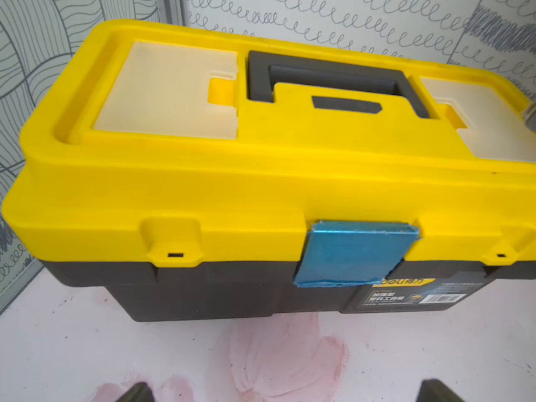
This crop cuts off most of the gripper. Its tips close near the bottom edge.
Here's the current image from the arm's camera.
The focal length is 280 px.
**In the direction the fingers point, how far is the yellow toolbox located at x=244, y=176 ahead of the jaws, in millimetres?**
66

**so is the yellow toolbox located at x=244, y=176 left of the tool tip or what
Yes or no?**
Yes.

